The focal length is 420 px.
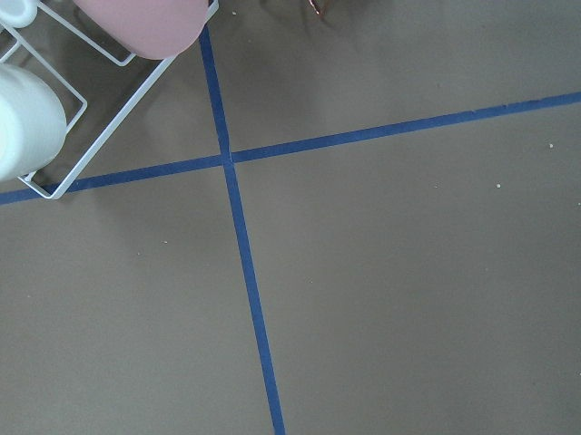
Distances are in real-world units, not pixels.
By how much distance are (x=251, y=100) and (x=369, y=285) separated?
0.204 metres

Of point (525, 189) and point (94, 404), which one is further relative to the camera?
point (525, 189)

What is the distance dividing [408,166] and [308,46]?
0.144m

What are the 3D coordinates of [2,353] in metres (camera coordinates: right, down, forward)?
(-0.256, 0.119, 0.372)

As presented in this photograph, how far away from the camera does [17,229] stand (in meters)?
0.371

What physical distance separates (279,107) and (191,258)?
0.525 feet

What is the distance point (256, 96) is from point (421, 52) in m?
0.161

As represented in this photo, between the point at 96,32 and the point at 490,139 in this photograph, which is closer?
the point at 96,32

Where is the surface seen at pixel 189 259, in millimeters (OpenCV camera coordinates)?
(-92, 36, 383)

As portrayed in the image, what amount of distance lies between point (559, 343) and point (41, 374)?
48.9cm

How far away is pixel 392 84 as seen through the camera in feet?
1.296

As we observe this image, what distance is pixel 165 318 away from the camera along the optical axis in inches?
15.05

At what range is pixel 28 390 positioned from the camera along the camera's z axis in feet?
1.228

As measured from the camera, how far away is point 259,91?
0.385 metres

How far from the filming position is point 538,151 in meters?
0.407

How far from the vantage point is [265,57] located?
15.16 inches

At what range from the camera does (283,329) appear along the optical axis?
0.391 m

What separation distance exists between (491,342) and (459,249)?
3.77 inches

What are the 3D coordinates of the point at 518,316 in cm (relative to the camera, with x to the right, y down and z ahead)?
(22.1, 9.4, 40.9)

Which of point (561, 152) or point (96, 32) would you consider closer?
point (96, 32)

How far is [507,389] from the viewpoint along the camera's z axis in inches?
16.12
